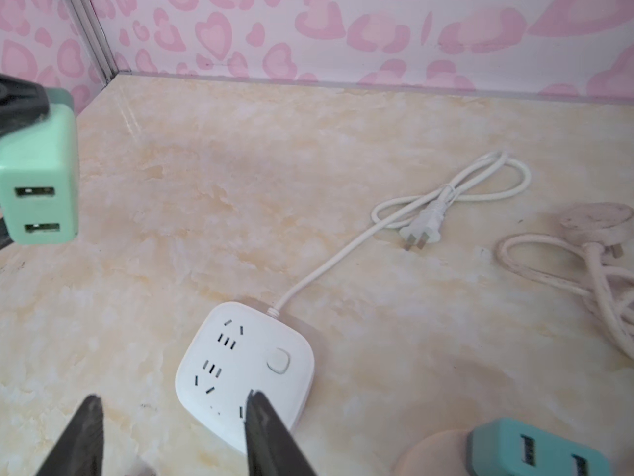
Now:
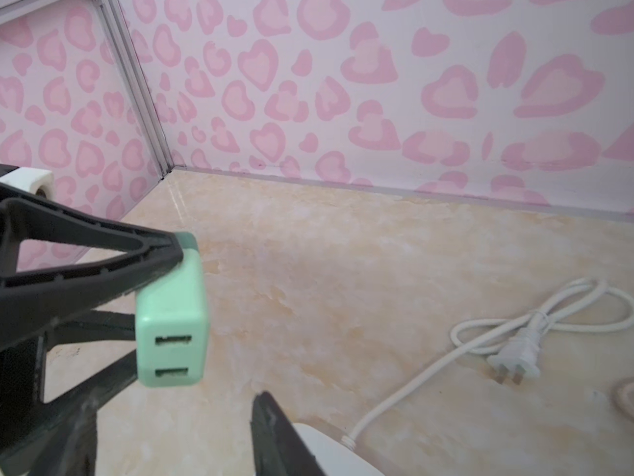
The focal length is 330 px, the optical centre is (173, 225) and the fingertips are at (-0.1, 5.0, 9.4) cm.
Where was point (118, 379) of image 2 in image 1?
out of view
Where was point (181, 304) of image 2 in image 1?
[42, 154]
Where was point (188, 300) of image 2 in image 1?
[50, 151]
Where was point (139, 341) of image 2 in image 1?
out of view
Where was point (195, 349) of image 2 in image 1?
[62, 203]
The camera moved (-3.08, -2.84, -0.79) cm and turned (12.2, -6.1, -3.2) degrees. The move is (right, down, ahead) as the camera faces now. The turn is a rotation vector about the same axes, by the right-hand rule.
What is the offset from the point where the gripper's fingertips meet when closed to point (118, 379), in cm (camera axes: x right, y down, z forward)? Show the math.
Same point in image 1: out of view, so can't triangulate
Depth by eye ≈ 13.2 cm
Right of the camera ≈ -2.2 cm
Down from the camera ≈ 5.8 cm
From the fingertips = (right, down, depth) − fingertips = (-2.2, 5.8, 13.2) − (-0.1, 5.0, 9.4) = (-2.1, 0.8, 3.8) cm
Would the fingertips close on that exact spot? no
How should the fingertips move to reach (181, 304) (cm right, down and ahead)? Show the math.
Same point in image 1: (42, 154)
Lens distortion: small
Without the rotation = (42, 154) rotated by (-12.2, 6.1, 3.2) degrees = (86, 221)
Disparity in x = 86 − 181 = -95 px
Pixels from centre = 86 − 173 = -87 px
Depth = (focal length × move right − pixels from centre × move ahead) / disparity = (330 × (-3.08) − (-87) × (-0.79)) / (-95) = (-1016.4 − 68.73) / (-95) = -1085.13 / (-95) = 11.4 cm
Right of the camera ≈ 0.3 cm
Down from the camera ≈ 2.5 cm
From the fingertips = (right, down, depth) − fingertips = (0.3, 2.5, 11.4) − (-0.1, 5.0, 9.4) = (0.4, -2.5, 2.0) cm
Would the fingertips close on that exact spot? no
